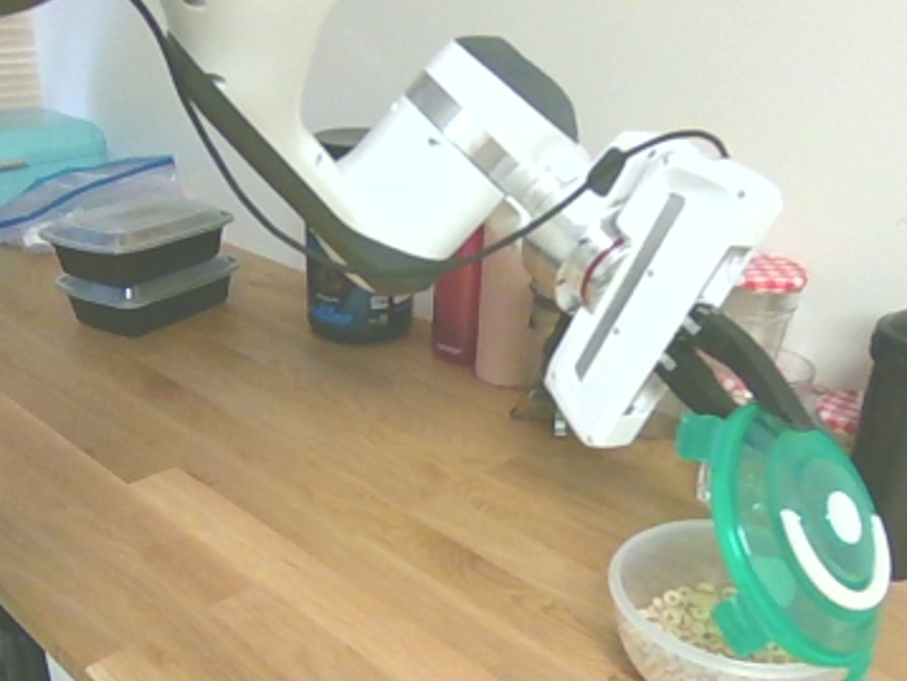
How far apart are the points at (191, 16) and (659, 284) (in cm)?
31.3
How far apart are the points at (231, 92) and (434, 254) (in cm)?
19.1
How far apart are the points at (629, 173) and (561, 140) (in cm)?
6.0
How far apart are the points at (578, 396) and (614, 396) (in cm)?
3.3
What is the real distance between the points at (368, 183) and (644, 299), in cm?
18.9
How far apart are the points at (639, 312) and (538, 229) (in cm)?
9.0
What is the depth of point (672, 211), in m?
0.601
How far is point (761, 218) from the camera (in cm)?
57.6
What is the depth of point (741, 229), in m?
0.574
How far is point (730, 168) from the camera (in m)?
0.565
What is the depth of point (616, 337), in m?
0.644
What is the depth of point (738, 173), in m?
0.561
